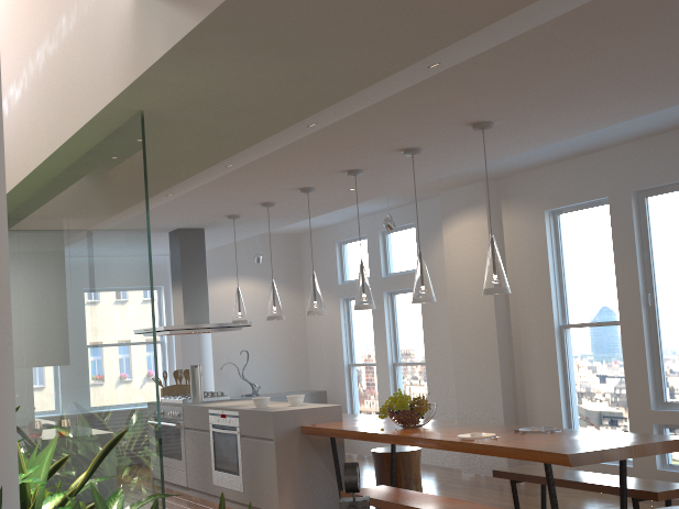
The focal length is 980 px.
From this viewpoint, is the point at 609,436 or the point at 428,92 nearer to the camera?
the point at 428,92

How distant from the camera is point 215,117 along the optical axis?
12.9ft

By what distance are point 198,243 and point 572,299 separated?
11.7ft

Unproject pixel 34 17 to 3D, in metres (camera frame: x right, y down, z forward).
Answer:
(-1.47, -1.15, 4.63)

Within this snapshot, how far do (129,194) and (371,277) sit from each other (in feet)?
23.9

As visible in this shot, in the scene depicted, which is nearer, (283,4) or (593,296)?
(283,4)

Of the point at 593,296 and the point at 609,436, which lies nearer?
the point at 609,436

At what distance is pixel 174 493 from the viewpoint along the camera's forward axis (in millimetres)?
9074

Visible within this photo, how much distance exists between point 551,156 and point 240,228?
326 centimetres

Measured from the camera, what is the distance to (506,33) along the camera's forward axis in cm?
370

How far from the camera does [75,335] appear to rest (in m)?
4.66

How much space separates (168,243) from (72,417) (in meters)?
6.06

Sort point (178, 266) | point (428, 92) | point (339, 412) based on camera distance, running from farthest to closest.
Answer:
point (178, 266)
point (339, 412)
point (428, 92)

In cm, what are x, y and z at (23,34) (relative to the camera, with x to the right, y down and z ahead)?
(-160, -112, 486)

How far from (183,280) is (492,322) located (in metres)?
2.96

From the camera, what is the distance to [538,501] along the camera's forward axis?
7.60 metres

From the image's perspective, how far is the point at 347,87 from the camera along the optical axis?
12.0 ft

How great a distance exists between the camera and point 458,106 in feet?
17.2

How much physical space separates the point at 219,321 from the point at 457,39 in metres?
8.97

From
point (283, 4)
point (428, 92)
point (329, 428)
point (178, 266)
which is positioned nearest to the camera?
point (283, 4)

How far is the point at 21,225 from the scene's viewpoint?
5.70 meters

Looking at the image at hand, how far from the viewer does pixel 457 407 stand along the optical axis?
373 inches

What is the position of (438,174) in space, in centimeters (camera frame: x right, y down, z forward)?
(74, -60, 740)
